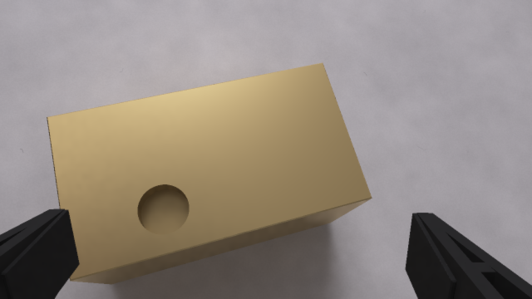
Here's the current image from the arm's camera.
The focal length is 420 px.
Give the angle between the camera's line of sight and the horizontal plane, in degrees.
70
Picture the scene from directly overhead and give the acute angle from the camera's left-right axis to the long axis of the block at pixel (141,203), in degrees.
16
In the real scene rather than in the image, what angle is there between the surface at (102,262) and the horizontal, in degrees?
0
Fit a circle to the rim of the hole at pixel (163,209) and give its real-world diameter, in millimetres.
21
